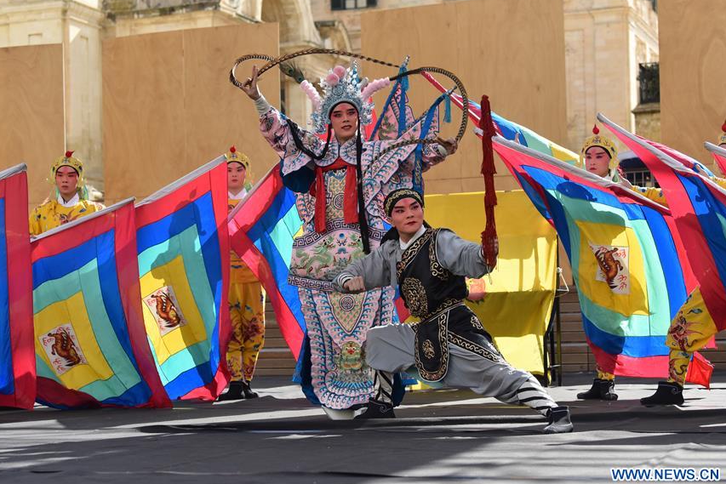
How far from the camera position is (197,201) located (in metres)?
15.0

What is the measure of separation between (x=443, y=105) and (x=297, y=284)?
10.8m

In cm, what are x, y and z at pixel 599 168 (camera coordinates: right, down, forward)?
(162, -50, 1519)

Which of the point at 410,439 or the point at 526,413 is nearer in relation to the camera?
the point at 410,439

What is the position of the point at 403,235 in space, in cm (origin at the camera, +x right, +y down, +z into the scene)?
(21, -4, 1163)

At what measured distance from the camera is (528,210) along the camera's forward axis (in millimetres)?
17044

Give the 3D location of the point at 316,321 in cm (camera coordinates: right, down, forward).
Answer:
(-27, 47, 1298)

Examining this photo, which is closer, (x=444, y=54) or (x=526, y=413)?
(x=526, y=413)

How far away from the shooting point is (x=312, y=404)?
1460cm

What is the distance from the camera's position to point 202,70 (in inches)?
964

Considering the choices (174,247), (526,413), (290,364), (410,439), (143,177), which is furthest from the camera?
(143,177)

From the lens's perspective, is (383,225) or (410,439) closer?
(410,439)

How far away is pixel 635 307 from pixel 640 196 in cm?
132

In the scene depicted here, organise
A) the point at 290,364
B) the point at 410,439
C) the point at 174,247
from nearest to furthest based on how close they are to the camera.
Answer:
1. the point at 410,439
2. the point at 174,247
3. the point at 290,364

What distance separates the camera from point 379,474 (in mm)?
8236

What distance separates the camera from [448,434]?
1066cm

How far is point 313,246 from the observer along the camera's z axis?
42.9ft

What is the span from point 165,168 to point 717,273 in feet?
41.1

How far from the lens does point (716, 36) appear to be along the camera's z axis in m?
20.7

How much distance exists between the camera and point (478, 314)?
648 inches

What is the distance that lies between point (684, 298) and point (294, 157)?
310cm

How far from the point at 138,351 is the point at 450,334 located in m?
3.52

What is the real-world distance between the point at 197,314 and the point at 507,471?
677 centimetres
